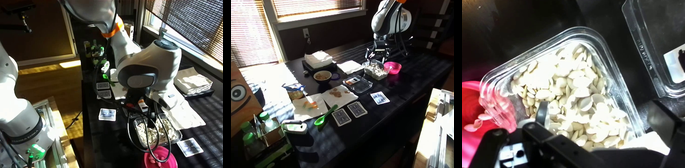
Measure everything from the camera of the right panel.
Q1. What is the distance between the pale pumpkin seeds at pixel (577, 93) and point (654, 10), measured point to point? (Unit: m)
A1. about 0.138m

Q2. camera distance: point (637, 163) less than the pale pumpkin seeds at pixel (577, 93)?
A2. yes

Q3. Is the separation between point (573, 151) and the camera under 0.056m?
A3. no

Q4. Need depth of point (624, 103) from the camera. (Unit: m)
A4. about 0.205m

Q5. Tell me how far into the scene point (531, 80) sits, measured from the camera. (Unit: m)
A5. about 0.225m

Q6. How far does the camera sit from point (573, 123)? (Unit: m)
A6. about 0.241m

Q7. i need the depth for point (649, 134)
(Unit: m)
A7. about 0.297m

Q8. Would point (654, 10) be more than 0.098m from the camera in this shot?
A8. yes

